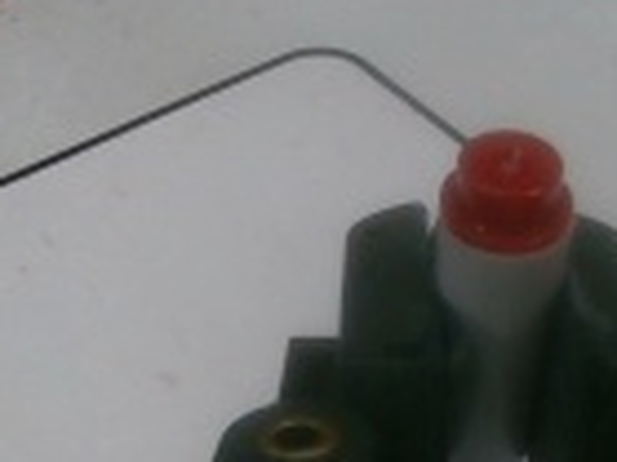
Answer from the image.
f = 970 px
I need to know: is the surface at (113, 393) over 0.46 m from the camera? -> No
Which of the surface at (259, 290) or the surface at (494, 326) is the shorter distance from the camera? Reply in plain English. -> In this photo, of the surface at (259, 290) and the surface at (494, 326), the one closer to the camera is the surface at (494, 326).
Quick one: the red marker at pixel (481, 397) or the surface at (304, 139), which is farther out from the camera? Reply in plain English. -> Comparing how far the surface at (304, 139) and the red marker at pixel (481, 397) are from the camera, the farther is the surface at (304, 139).
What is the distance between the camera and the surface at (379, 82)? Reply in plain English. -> From the viewpoint of this photo, the surface at (379, 82) is 0.31 m away.
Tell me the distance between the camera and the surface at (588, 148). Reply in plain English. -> By my estimate, the surface at (588, 148) is 0.29 m from the camera.
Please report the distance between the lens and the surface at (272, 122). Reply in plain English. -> Relative to the camera, the surface at (272, 122) sits at a depth of 0.30 m.
